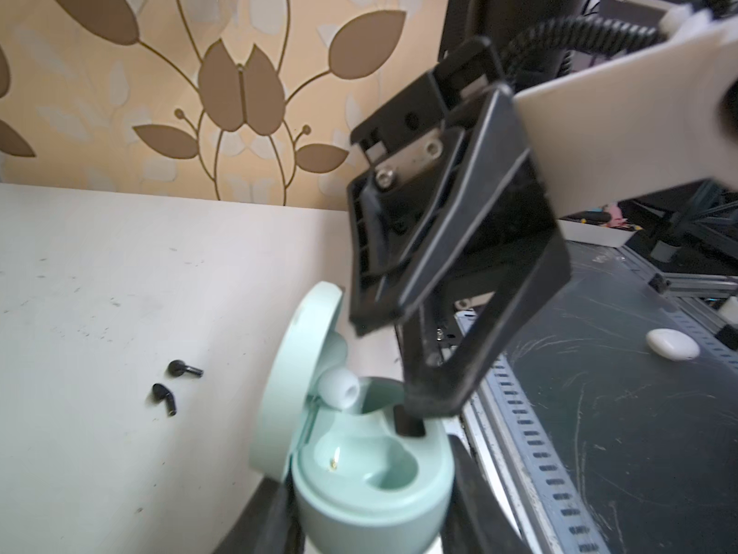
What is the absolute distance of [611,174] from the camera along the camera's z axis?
11.0cm

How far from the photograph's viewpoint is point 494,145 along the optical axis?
0.088 metres

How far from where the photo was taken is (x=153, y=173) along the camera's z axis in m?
0.631

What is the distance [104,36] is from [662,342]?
95.0 cm

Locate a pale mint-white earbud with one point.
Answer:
(339, 389)

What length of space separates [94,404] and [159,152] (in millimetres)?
499

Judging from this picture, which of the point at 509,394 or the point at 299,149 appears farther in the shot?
the point at 299,149

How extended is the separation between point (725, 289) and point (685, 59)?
2.551 feet

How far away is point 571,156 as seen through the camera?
0.377 feet

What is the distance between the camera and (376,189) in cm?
12.0

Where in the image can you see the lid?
(296, 365)

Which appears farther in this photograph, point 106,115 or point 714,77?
point 106,115

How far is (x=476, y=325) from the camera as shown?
0.092m

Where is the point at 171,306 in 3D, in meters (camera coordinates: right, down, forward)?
(-0.239, 0.034, 0.378)

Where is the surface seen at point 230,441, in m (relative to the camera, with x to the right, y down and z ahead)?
(-0.119, 0.133, 0.269)

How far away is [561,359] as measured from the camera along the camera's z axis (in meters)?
0.391

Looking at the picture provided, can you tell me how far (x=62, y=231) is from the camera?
46.5cm

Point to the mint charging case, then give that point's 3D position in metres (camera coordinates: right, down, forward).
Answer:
(363,490), at (-0.001, 0.041, 0.064)

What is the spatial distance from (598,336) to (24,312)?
71.2 cm

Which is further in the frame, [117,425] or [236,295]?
[236,295]
